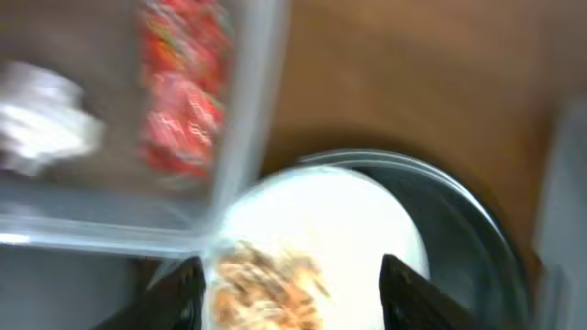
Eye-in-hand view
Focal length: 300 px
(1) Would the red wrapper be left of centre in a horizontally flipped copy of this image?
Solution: no
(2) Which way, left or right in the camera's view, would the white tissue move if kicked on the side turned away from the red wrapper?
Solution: right
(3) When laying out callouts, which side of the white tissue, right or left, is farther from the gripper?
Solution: left
